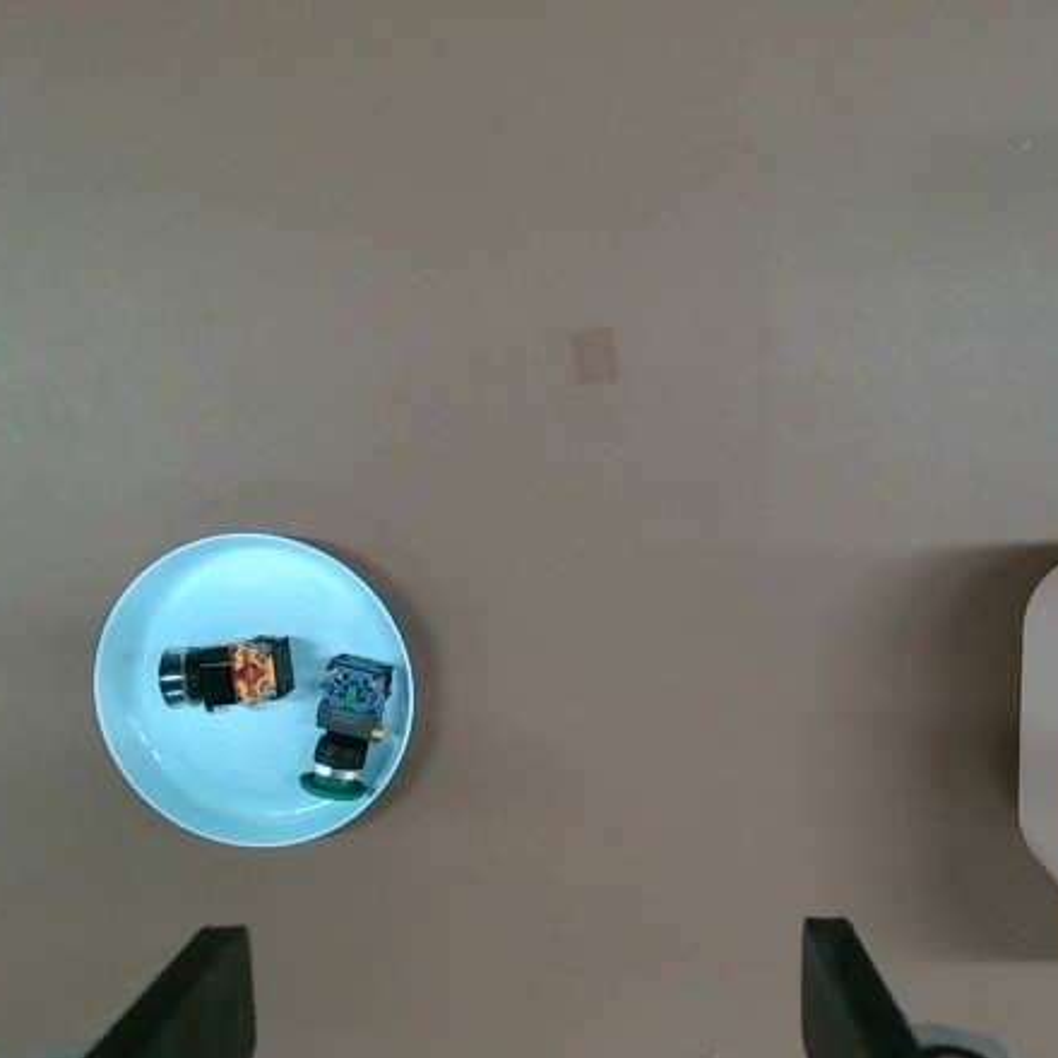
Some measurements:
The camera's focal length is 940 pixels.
Tell me the width of the light blue plate at pixel (217,775) in the real world. ~18.3 cm
